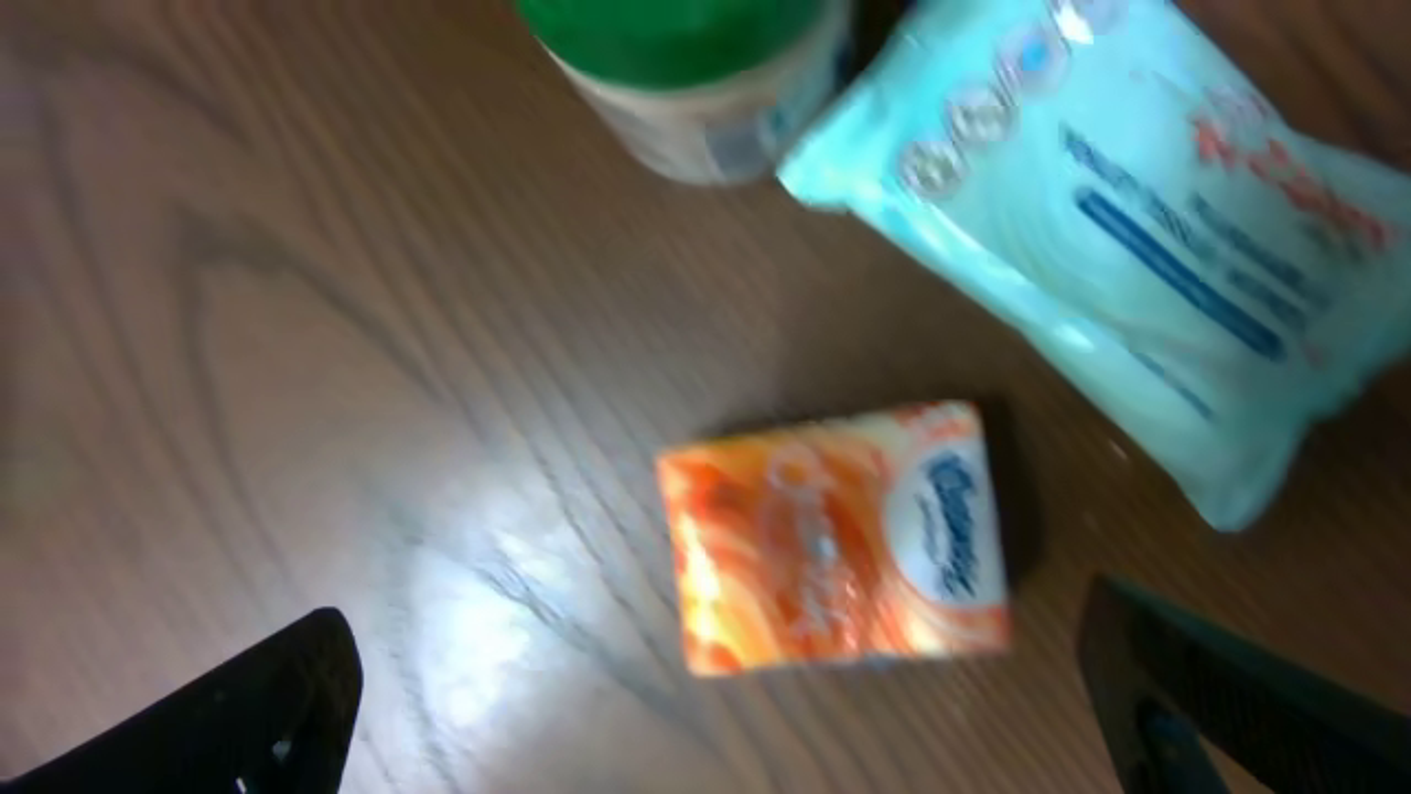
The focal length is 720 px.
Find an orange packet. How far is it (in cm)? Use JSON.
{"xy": [836, 561], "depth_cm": 15.6}
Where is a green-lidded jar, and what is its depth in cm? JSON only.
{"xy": [686, 65], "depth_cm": 11.9}
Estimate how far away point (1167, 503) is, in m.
0.17
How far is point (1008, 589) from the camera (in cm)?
17.7
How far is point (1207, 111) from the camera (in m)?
0.14
